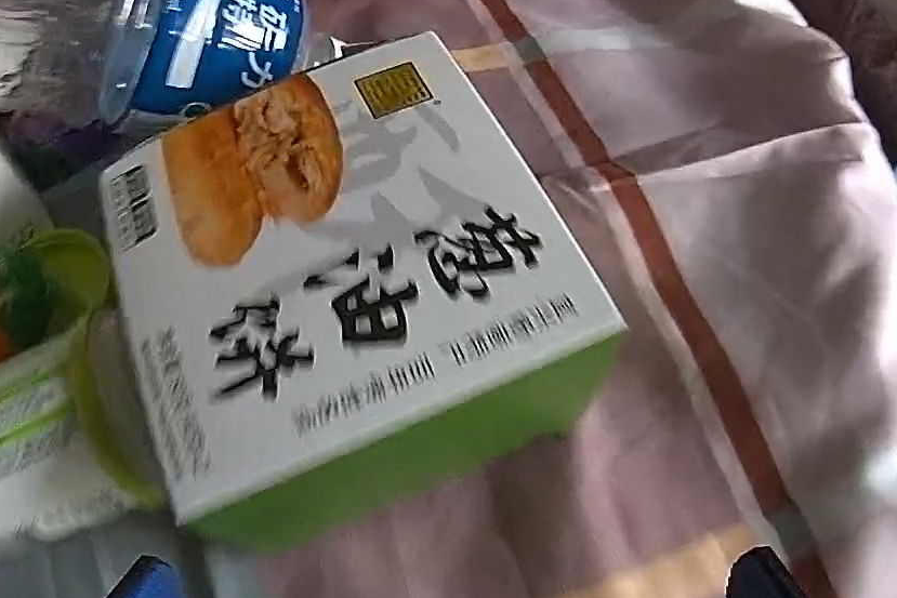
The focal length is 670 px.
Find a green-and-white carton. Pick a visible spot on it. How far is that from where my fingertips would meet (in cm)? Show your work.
Where the fingertips would meet: pixel (460, 557), depth: about 12.9 cm
Green-and-white carton: pixel (358, 299), depth: about 12.8 cm
Forward = object depth - fingertip depth = 12.8 - 12.9 = -0.1 cm
Right of the fingertips: about -2.0 cm
Down from the fingertips: about -5.1 cm
Total distance = sqrt(forward^2 + right^2 + down^2) = sqrt((-0.1)^2 + (-2.0)^2 + (-5.1)^2) = 5.5 cm
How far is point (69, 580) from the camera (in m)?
0.166
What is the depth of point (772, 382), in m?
0.184
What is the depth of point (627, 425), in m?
0.183
